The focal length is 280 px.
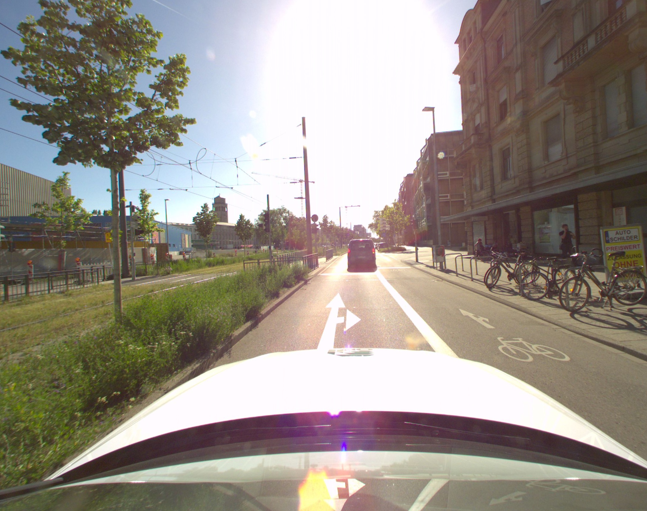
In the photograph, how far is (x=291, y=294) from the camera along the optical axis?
854 centimetres

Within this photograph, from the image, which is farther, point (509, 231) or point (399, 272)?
point (509, 231)

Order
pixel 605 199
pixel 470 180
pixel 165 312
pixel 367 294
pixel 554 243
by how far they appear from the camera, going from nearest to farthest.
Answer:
pixel 165 312, pixel 367 294, pixel 605 199, pixel 554 243, pixel 470 180

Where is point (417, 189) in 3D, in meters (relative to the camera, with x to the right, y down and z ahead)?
(21.44, -14.73, 60.44)

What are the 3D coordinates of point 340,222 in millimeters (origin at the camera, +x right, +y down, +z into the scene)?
(4171, -7291, 62260)

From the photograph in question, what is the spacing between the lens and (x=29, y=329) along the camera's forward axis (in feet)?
21.5

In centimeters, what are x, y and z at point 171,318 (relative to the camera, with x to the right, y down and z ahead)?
(-217, 90, 425)

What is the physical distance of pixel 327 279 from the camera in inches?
478

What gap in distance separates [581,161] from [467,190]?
11.3m

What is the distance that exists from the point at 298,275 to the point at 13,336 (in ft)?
24.1

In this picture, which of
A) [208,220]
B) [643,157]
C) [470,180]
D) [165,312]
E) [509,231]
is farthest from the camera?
[208,220]

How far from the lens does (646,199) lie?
30.6ft

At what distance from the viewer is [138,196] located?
31850 millimetres

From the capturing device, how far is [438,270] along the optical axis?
13.6 metres

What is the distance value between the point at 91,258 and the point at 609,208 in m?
39.9

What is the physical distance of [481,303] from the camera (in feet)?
21.5

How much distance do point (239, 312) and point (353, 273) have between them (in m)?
9.84

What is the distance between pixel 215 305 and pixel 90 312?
547cm

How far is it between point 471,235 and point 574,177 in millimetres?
10720

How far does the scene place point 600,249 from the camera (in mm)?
4815

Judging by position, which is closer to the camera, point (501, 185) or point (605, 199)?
point (605, 199)

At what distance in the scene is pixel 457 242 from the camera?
162ft

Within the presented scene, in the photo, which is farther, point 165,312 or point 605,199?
point 605,199
